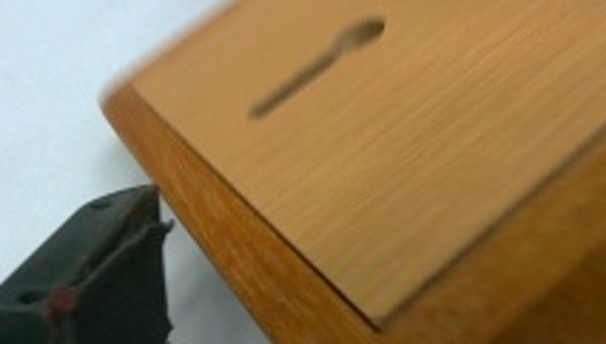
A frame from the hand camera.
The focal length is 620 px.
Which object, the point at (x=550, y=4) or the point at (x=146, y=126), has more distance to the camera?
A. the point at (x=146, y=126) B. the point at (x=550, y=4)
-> A.
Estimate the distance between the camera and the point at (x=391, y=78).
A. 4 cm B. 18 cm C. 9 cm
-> C.
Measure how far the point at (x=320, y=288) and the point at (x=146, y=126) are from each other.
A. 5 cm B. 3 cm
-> A.
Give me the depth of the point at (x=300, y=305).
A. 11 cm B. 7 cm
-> B.
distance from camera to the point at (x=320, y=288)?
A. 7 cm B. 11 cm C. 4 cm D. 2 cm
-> A.
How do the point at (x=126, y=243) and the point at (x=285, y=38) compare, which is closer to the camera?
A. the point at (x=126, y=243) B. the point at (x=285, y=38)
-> A.
